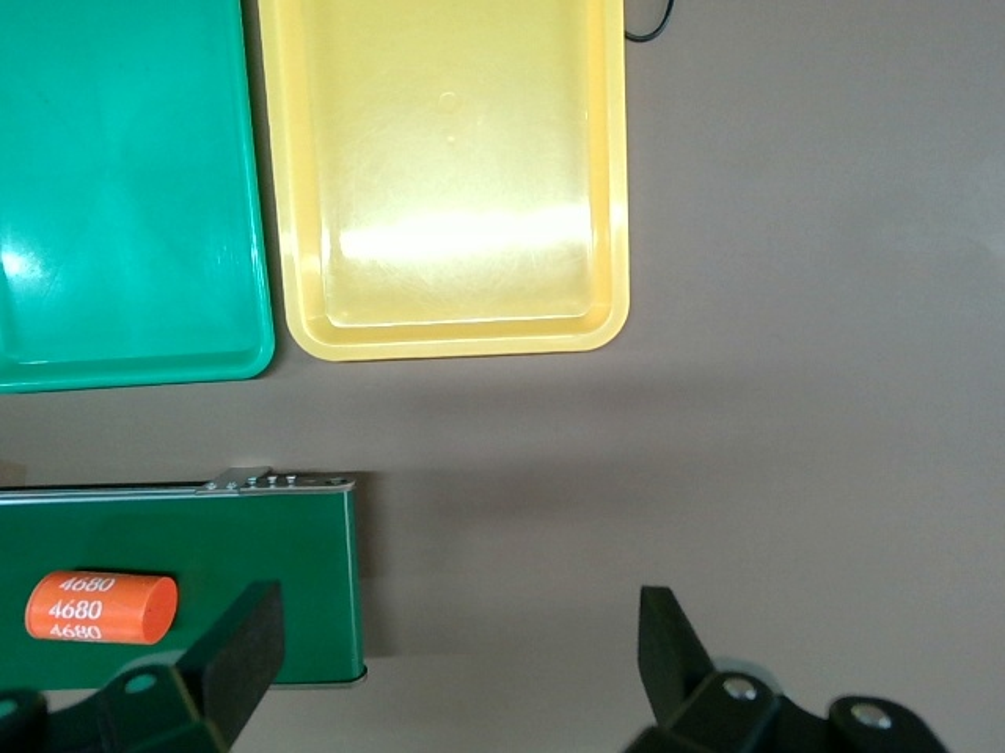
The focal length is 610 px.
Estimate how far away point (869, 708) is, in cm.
9.6
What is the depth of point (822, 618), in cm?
52.6
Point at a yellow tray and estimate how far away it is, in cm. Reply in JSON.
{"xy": [451, 192], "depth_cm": 48.0}
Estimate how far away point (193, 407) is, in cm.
50.3
